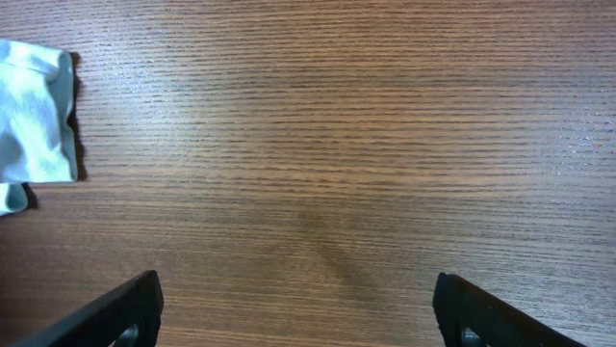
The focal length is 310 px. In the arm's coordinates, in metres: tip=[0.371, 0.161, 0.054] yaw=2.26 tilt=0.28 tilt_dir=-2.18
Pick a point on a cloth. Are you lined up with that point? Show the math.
Cloth: at (37, 140)
Where the gripper would land: (315, 220)
Gap right in the picture ~ -0.149 m
Gap up in the picture ~ 0.040 m
Picture right, in the arm's axes = (cos(yaw), sin(yaw)) = (cos(2.26), sin(2.26)) = (-0.636, 0.772)
Picture up, in the arm's axes = (-sin(yaw), cos(yaw)) = (-0.772, -0.636)
Move = gap right * picture right + gap up * picture up = -0.149 * (-0.636, 0.772) + 0.040 * (-0.772, -0.636) = (0.064, -0.140) m
Target = tip + move = (0.371, 0.161) + (0.064, -0.140) = (0.435, 0.021) m
Distance to move = sqrt(0.064**2 + (-0.140)**2) = 0.154 m
Lined up (within 0.02 m)? 0.154 >= 0.02, so no
